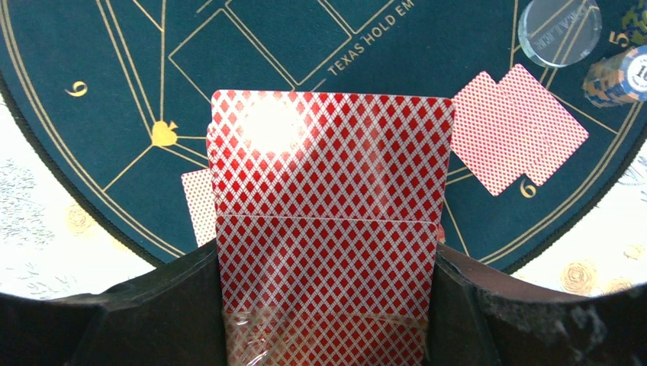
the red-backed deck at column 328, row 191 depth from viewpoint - 9 cm.
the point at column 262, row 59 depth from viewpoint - 27 cm.
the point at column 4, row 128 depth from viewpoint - 27 cm.
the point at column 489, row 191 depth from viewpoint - 28 cm.
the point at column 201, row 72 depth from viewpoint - 27 cm.
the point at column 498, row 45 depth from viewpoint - 27 cm.
